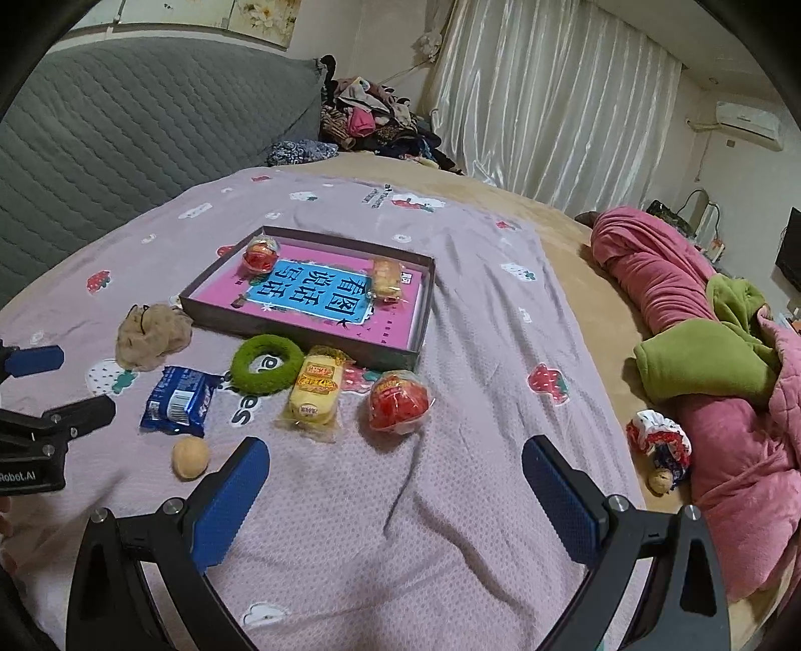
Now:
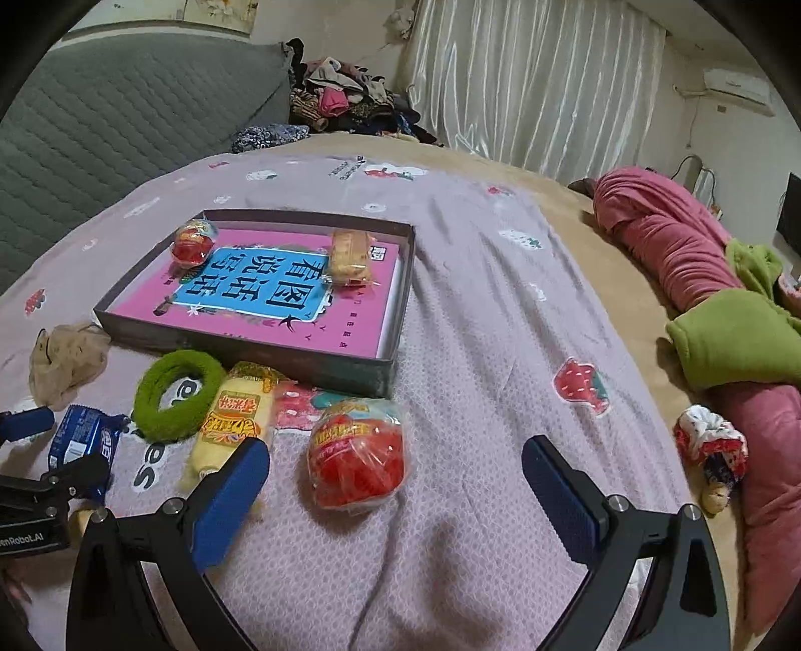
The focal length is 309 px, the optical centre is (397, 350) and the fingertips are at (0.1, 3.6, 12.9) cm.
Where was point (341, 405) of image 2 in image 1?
[390, 373]
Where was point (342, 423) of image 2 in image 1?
[394, 380]
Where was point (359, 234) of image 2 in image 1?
[393, 263]
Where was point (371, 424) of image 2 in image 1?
[409, 381]
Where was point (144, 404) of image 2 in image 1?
[241, 368]
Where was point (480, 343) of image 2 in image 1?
[477, 348]
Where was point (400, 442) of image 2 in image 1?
[425, 393]
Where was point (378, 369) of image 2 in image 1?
[408, 357]
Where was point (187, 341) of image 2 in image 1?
[266, 328]
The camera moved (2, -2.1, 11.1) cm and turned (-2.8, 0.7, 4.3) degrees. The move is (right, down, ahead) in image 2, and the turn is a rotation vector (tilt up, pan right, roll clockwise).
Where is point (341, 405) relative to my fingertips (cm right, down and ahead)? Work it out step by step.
Match in image 1: (390, 373)
Lens distortion: small
With the camera's turn undone = (390, 373) rotated by (2.8, -0.7, -4.3) degrees = (387, 358)
Parallax in y = 358 - 405 = -47 px
Pixels from centre = 358 - 350 = 8 px
Depth = (focal length * move down - pixels from centre * move ahead) / parallax = (309 * (-2.1) - 8 * 11.1) / (-47) = (-648.9 - 88.8) / (-47) = -737.7 / (-47) = 15.7 cm
Right of the camera = (x - centre x) * depth / focal length = (341 - 397) * 15.7 / 309 = -2.8 cm
Down from the camera = (y - centre y) * depth / focal length = (405 - 350) * 15.7 / 309 = 2.8 cm
Offset = (right, down, depth) - fingertips = (-2.8, 2.8, 15.7) - (0.1, 3.6, 12.9) = (-2.9, -0.8, 2.8) cm
Is that point where the fingertips would close? no
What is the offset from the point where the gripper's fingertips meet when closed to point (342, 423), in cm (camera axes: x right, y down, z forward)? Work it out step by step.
Match in image 1: (394, 380)
Lens distortion: small
With the camera's turn undone = (394, 380) rotated by (2.8, -0.7, -4.3) degrees = (392, 365)
Parallax in y = 365 - 423 = -58 px
Pixels from centre = 365 - 350 = 15 px
Depth = (focal length * move down - pixels from centre * move ahead) / parallax = (309 * (-2.1) - 15 * 11.1) / (-58) = (-648.9 - 166.5) / (-58) = -815.4 / (-58) = 14.1 cm
Right of the camera ≈ -2.6 cm
Down from the camera ≈ 3.5 cm
Offset = (right, down, depth) - fingertips = (-2.6, 3.5, 14.1) - (0.1, 3.6, 12.9) = (-2.7, -0.1, 1.2) cm
Is that point where the fingertips would close? maybe
